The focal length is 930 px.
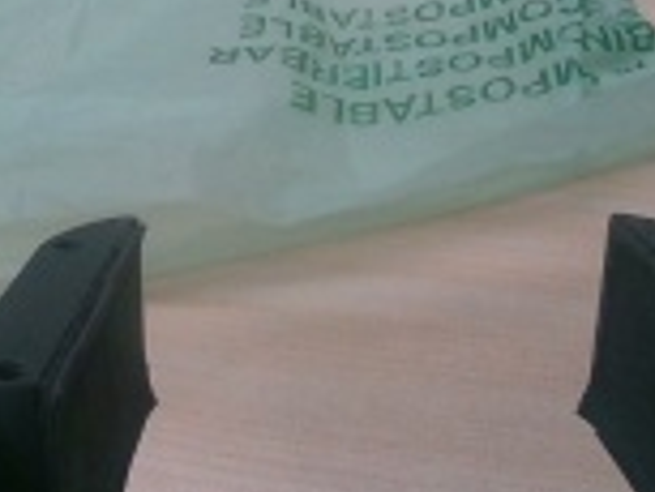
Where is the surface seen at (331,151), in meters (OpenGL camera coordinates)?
(0.001, 0.022, -0.214)

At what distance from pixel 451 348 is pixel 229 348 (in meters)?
0.043

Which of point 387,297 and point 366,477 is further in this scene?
point 387,297

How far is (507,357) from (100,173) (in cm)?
10.8

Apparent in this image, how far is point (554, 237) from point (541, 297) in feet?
0.051

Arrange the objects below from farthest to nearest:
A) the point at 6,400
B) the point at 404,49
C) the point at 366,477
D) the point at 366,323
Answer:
the point at 404,49, the point at 366,323, the point at 366,477, the point at 6,400

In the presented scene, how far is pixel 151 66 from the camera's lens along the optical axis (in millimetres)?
247

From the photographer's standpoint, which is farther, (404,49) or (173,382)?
(404,49)

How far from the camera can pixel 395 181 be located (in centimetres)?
20.4

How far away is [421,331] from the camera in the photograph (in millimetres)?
179

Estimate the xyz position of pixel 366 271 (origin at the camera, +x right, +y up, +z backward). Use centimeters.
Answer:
(0.8, -0.5, -19.1)

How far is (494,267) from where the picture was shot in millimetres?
186

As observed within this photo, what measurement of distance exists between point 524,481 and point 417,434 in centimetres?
2.0

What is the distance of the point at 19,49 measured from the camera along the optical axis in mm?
263

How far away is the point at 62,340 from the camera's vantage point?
77mm

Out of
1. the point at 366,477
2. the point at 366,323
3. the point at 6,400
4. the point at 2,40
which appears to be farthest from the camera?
the point at 2,40

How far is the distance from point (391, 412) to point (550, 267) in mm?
44

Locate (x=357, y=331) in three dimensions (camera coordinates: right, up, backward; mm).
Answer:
(6, -16, -181)

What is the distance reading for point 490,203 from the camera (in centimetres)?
19.8

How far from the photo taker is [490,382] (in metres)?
0.169

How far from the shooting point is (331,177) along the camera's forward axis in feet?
0.686

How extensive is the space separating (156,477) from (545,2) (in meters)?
0.139

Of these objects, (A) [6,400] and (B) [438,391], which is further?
(B) [438,391]
